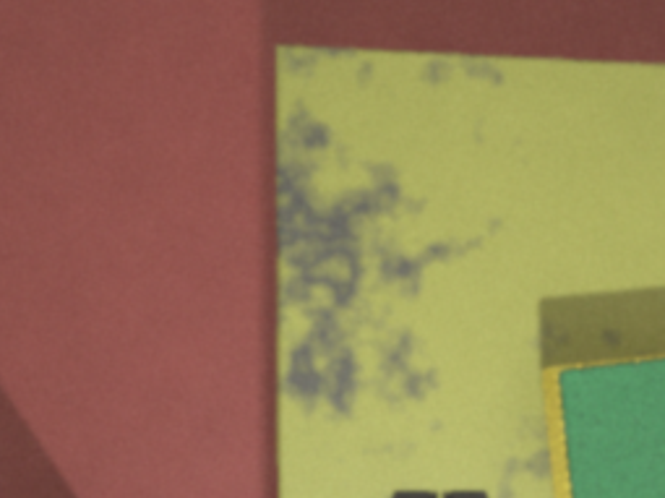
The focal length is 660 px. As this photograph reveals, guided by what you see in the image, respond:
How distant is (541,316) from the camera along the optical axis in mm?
312

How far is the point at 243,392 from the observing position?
1075 millimetres

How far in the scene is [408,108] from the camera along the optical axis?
33.0 cm

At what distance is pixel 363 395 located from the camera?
30.9cm

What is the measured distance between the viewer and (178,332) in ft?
3.59

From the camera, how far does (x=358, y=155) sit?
32.7 cm
